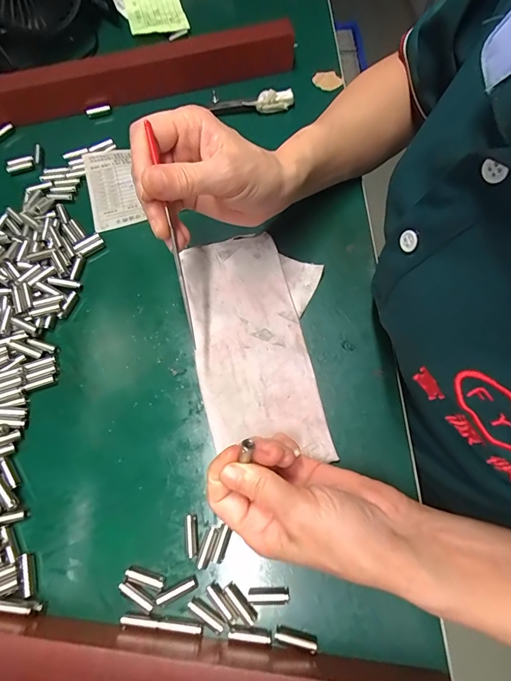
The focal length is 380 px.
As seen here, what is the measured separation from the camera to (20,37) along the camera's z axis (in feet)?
1.38

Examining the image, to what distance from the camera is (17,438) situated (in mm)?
276

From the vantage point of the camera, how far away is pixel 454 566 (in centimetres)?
19.2

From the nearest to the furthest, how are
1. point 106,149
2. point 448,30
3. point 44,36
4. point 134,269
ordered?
point 448,30, point 134,269, point 106,149, point 44,36

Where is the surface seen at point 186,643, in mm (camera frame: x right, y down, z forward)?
(-41, 178, 223)

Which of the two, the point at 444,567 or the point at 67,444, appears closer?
the point at 444,567

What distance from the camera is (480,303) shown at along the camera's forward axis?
0.15 m

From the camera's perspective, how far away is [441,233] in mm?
172

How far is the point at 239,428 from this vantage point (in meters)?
0.27

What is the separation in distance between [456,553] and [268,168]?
245 mm

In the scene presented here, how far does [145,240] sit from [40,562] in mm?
259

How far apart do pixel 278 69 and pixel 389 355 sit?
34.2cm

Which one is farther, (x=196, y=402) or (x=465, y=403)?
(x=196, y=402)

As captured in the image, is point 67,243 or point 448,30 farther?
point 67,243

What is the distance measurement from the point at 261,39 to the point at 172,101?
0.364ft

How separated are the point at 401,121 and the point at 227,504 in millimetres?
329

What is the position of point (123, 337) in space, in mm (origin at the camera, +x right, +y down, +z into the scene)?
(-106, -2, 307)

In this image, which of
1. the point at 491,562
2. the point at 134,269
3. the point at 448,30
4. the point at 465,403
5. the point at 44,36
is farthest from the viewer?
the point at 44,36

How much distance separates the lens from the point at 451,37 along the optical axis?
0.824 ft

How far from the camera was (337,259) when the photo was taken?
32.1 centimetres

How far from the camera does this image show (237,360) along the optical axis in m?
0.29

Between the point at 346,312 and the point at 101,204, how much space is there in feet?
0.81

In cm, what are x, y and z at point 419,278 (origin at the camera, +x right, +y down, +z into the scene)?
(8.0, -3.0, 18.6)
